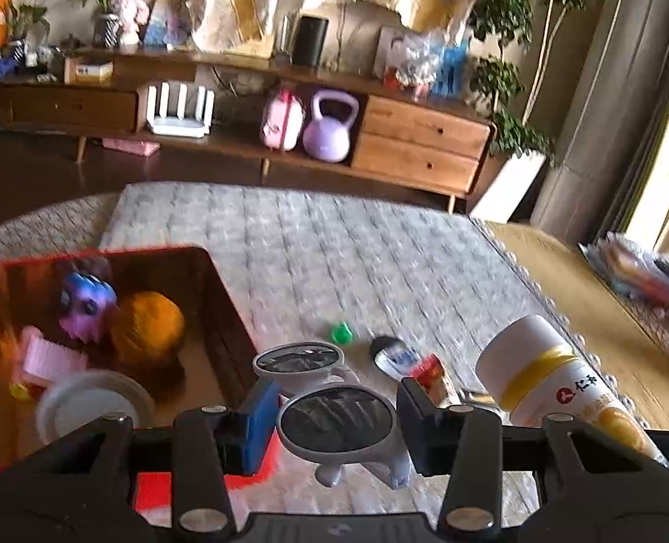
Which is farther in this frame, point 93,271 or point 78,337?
point 93,271

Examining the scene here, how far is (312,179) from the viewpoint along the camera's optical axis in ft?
6.216

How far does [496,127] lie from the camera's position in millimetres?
1657

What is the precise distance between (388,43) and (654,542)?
1.992 m

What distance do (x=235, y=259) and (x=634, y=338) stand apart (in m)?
0.527

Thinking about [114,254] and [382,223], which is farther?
[382,223]

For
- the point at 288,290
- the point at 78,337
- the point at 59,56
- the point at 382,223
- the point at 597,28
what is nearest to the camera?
the point at 78,337

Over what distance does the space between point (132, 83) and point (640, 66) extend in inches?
79.22

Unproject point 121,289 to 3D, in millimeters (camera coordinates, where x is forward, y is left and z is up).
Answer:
(342, 174, -14)

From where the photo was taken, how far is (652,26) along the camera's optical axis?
129.4 centimetres

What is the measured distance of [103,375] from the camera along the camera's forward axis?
26.2 centimetres

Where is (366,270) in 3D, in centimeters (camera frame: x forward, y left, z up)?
(50.6, -3.6, 0.1)

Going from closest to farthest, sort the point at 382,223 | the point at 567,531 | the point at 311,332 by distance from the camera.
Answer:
the point at 567,531 < the point at 311,332 < the point at 382,223

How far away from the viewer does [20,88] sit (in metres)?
1.372

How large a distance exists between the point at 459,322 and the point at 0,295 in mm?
427

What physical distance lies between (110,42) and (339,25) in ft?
3.099

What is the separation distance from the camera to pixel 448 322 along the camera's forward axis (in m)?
0.456

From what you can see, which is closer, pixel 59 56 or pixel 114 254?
pixel 114 254

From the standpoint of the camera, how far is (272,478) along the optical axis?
26.7cm

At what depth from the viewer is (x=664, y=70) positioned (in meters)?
1.378

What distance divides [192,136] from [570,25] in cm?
165.8

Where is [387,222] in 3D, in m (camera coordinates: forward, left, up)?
(0.614, -0.071, 0.066)

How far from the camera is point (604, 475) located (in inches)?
2.46
